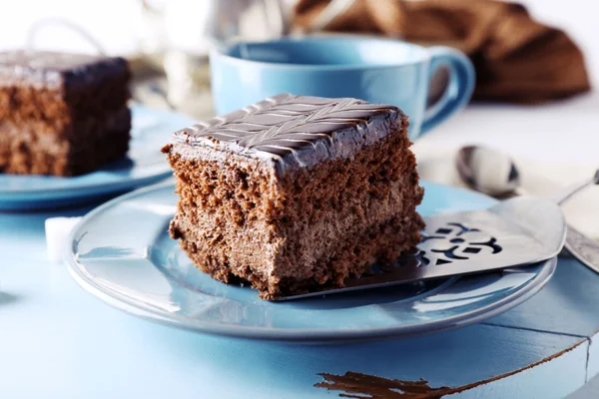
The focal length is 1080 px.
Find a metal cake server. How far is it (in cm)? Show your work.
Pixel: (471, 244)
Endpoints: (280, 298), (563, 216)
Span in pixels = sqrt((563 - 280)**2 + (298 - 216)**2) = 295 px
Real span ~ 11.3 cm
Distance from the camera = focal length * real span / span in pixels = 1080 * 11.3 / 295 = 41.4 cm
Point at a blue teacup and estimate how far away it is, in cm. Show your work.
Pixel: (342, 74)
Endpoints: (211, 68), (472, 82)
Span in pixels = sqrt((472 - 211)**2 + (82 - 68)**2) = 261 px
Real span ~ 12.4 cm
Distance from the camera = focal length * real span / span in pixels = 1080 * 12.4 / 261 = 51.3 cm
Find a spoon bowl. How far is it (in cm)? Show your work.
Pixel: (487, 171)
Endpoints: (456, 156), (519, 187)
Span in pixels = sqrt((519 - 456)**2 + (187 - 156)**2) = 70 px
Real span ~ 3.4 cm
Distance from the camera = focal length * real span / span in pixels = 1080 * 3.4 / 70 = 52.5 cm
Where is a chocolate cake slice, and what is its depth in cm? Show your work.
Pixel: (297, 192)
Endpoints: (179, 203), (416, 180)
Span in pixels = sqrt((416 - 179)**2 + (203 - 180)**2) = 238 px
Real span ~ 8.7 cm
Distance from the camera = focal length * real span / span in pixels = 1080 * 8.7 / 238 = 39.5 cm
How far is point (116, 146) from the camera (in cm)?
54.0
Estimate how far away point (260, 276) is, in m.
0.39
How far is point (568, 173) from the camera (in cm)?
55.1
